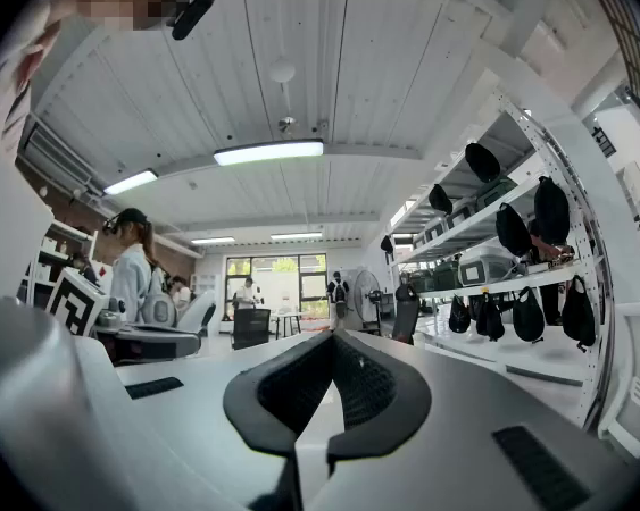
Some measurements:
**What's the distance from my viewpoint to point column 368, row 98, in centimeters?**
131.8 centimeters

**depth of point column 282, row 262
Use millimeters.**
4914 millimeters

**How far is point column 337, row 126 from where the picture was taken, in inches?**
66.5 inches

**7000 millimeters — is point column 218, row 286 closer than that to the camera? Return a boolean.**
True

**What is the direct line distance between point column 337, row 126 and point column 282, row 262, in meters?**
3.864 meters

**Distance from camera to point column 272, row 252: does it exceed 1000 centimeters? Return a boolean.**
False

